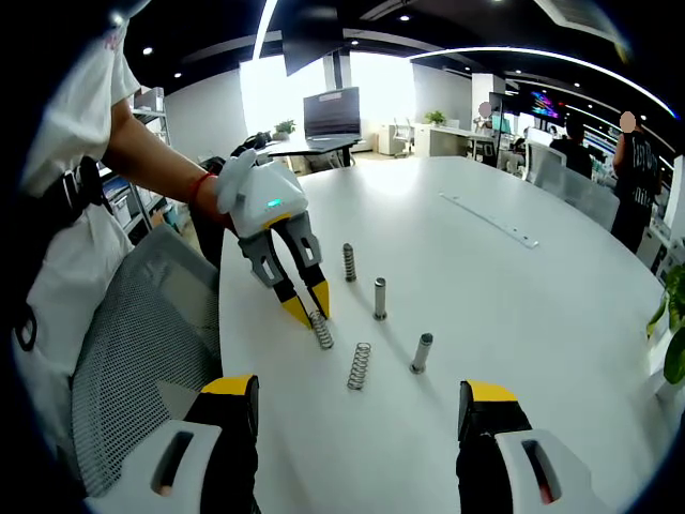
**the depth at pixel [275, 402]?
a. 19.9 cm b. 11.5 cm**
a

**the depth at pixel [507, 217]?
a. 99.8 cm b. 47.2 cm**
b

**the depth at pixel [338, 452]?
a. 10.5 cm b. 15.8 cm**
b

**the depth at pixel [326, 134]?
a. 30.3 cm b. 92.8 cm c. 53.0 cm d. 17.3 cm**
b

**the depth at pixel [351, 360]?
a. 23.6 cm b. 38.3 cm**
a

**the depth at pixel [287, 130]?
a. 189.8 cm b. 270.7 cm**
b

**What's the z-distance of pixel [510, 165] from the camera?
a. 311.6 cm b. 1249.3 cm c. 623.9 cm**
a

